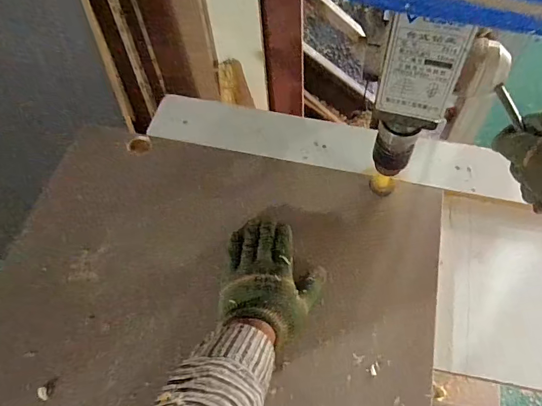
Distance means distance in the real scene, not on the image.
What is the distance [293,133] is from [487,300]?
397 mm

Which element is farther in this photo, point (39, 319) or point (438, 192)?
point (438, 192)

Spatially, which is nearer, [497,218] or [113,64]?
[497,218]

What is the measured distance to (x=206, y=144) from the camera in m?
0.684

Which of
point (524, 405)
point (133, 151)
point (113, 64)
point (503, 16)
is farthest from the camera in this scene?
point (524, 405)

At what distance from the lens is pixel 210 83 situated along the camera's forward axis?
3.571ft

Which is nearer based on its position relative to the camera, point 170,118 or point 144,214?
point 144,214

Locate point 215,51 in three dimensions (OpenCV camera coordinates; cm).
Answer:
(-13.0, -37.1, 101.4)

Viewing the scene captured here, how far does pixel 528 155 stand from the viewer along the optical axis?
1.054ft

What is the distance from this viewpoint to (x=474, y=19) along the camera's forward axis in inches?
9.85

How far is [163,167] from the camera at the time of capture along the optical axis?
68.3cm

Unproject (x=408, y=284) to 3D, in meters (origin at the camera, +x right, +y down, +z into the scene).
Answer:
(0.193, 0.114, 0.538)

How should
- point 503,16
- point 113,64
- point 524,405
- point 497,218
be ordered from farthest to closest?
point 524,405 > point 113,64 > point 497,218 > point 503,16

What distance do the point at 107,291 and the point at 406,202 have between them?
438 millimetres

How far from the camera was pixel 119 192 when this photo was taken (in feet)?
2.149

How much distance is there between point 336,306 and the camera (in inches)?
20.88

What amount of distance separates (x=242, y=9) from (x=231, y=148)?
42.7 cm

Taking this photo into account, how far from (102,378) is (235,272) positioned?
20.3cm

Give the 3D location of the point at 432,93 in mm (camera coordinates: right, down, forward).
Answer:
(159, -107, 373)

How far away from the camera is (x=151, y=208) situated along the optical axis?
64.6 cm

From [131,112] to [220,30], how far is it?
0.920 ft

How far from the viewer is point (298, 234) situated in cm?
58.3

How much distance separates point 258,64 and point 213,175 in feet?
1.610
